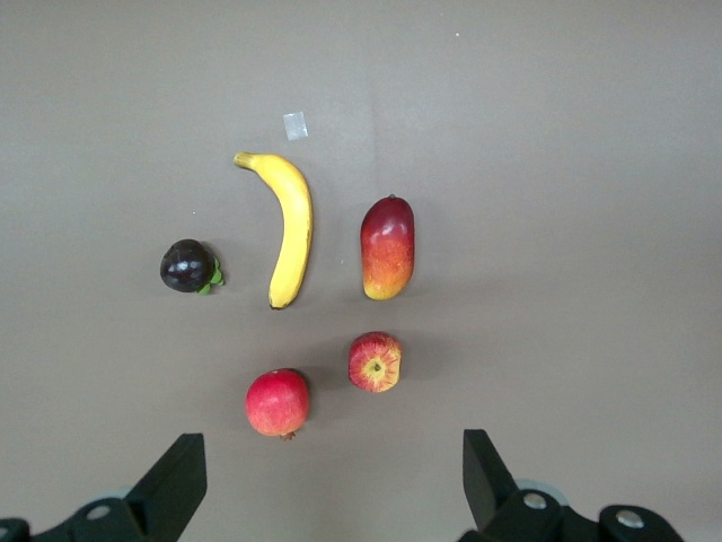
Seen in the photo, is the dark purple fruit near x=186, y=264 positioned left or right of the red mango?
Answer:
left
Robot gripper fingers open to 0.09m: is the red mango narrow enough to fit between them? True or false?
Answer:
true
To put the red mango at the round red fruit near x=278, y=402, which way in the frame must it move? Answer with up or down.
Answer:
down
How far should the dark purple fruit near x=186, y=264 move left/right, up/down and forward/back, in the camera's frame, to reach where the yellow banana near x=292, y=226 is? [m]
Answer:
right 0.117m; up 0.044m; forward 0.015m
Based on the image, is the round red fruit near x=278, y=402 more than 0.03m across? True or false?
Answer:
true
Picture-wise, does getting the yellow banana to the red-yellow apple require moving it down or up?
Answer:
down
